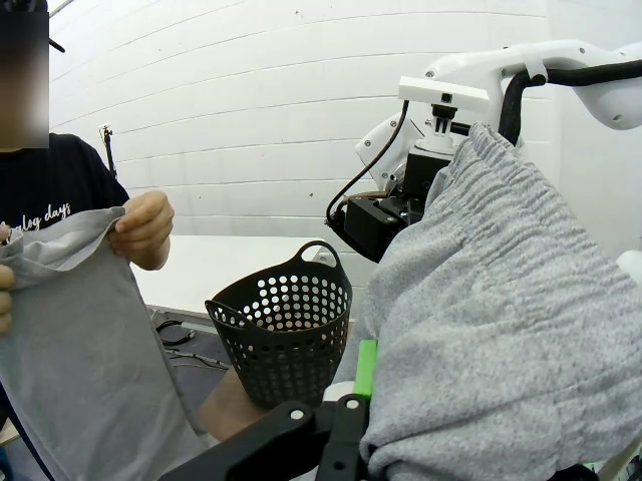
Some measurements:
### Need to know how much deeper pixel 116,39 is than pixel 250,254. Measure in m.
0.47

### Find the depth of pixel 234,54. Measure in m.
1.69

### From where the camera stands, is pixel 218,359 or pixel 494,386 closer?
pixel 494,386

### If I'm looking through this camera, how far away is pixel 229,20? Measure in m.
1.63

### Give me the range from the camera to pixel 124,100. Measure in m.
1.92

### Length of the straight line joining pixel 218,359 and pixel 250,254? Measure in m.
1.06

